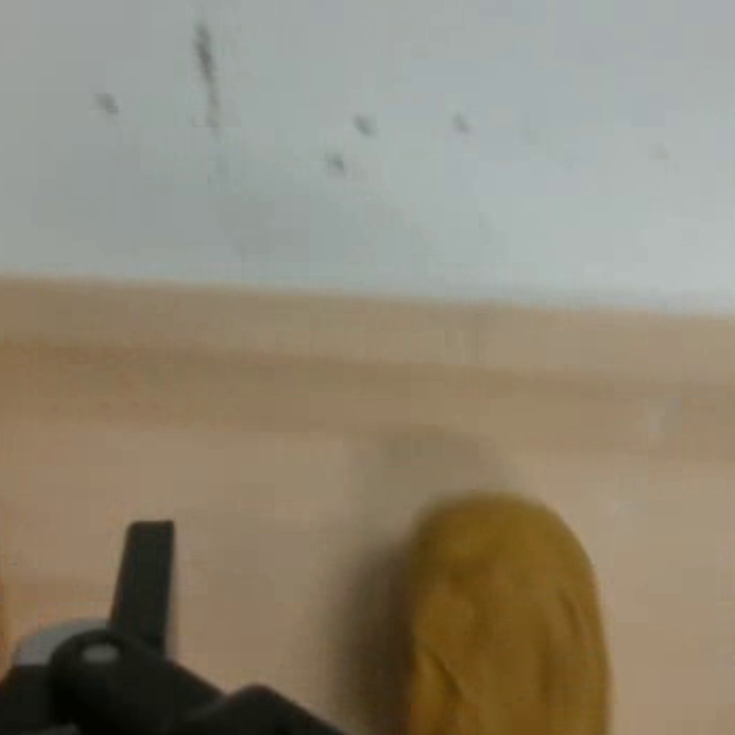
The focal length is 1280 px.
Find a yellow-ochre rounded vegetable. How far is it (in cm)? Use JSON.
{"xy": [507, 628], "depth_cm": 29.6}
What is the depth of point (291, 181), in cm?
39.8
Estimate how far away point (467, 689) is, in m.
0.29
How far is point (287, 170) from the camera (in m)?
0.40
